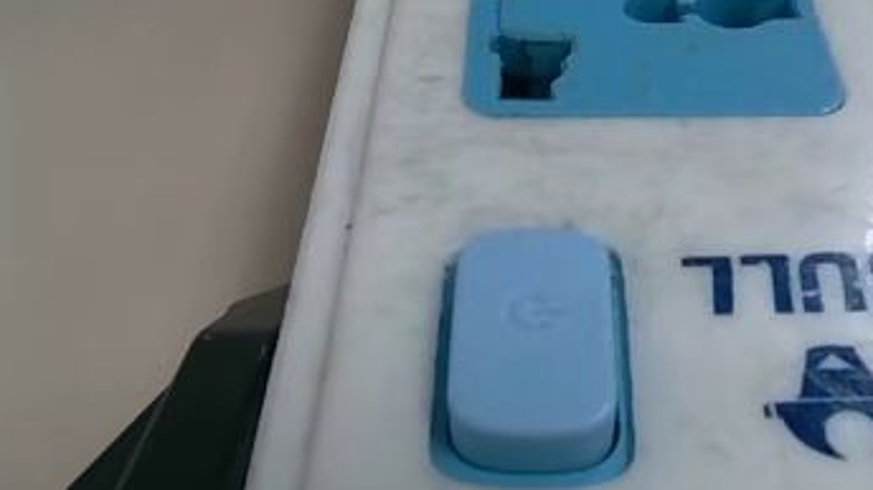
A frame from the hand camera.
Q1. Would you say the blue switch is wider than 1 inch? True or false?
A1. False.

